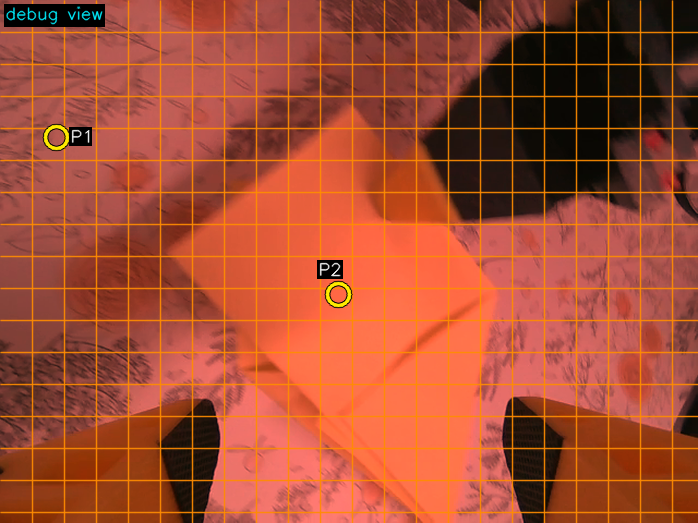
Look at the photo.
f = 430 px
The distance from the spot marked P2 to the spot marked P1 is 6 inches.
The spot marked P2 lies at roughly 7 inches from the camera.
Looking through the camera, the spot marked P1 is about 8 inches away.
